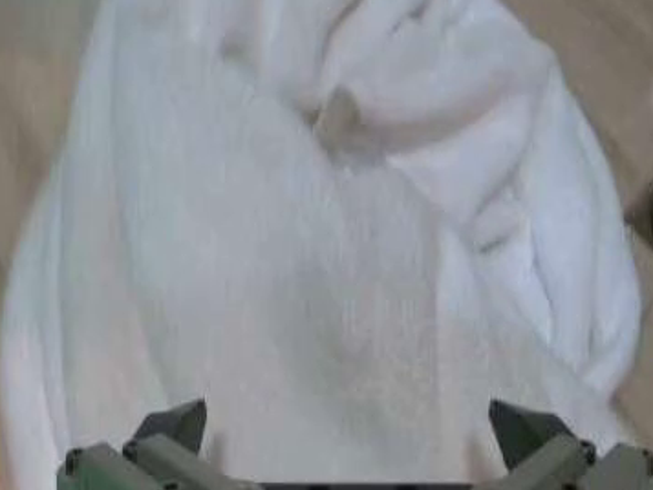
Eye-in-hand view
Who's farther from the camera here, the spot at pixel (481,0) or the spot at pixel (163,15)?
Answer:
The spot at pixel (481,0).
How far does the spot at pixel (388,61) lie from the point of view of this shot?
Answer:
Roughly 14.8 inches.
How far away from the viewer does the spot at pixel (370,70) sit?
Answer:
Roughly 14.6 inches.
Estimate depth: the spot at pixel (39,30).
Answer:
Roughly 18.5 inches.
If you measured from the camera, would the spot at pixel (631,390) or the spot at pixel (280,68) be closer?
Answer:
The spot at pixel (280,68).
